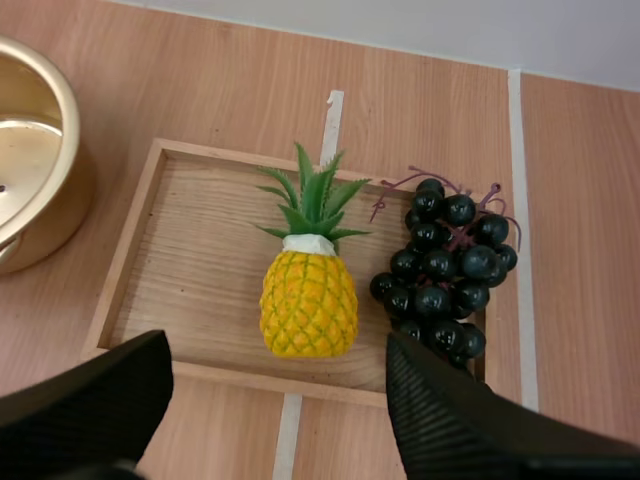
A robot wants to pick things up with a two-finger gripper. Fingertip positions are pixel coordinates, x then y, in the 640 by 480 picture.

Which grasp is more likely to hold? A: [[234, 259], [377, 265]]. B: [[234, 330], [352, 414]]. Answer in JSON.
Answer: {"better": "A", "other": "slips"}

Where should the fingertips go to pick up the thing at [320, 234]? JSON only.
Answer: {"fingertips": [[254, 251], [363, 259]]}

